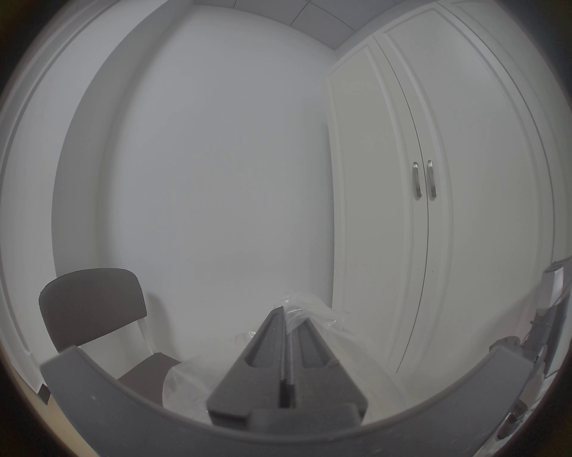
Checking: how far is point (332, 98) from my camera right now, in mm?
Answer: 618
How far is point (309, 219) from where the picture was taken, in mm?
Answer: 902
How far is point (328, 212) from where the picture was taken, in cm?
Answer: 97.6
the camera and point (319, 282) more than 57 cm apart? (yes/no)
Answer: yes
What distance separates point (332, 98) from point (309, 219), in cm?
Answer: 67.6
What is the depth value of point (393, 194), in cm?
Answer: 44.1
